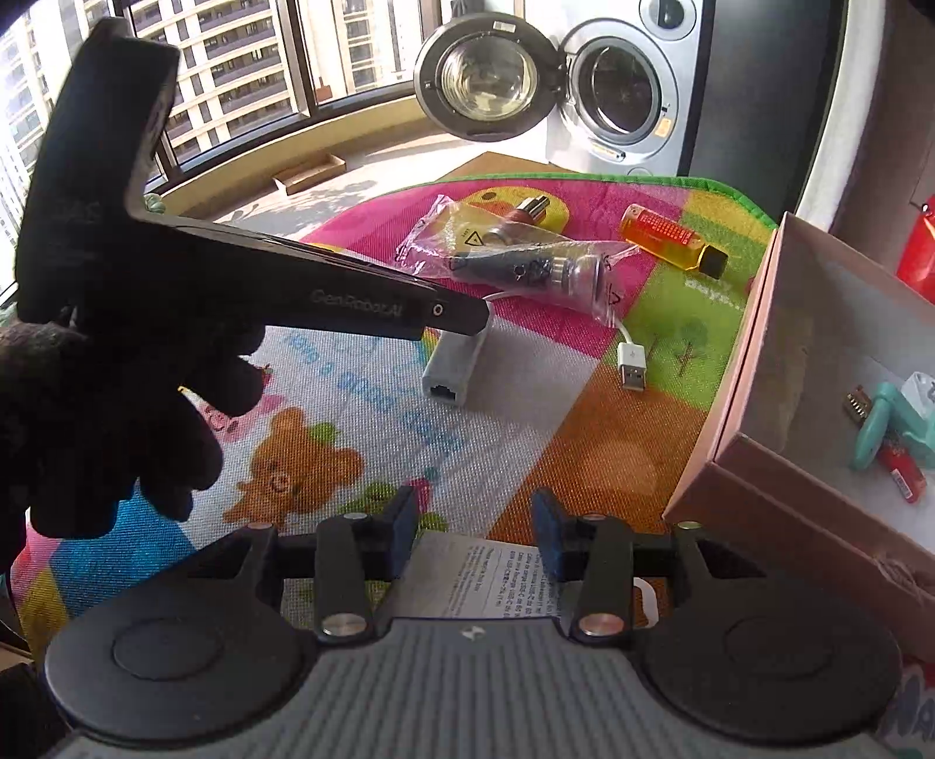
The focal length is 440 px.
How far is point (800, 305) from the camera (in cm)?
23.5
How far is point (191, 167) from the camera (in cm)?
142.1
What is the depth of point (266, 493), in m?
0.188
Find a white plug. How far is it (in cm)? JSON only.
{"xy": [446, 378], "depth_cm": 20.5}
